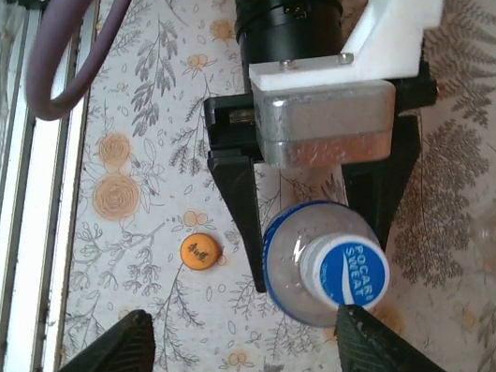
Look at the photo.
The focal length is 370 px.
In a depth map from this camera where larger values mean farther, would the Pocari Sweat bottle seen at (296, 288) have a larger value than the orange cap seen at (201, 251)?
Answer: No.
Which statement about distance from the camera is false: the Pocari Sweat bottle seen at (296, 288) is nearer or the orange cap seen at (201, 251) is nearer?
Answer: The orange cap is nearer.
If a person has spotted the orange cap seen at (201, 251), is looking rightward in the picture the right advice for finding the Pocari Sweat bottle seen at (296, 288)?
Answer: Yes.
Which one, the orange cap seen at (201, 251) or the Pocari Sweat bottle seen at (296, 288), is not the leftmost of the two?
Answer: The Pocari Sweat bottle.
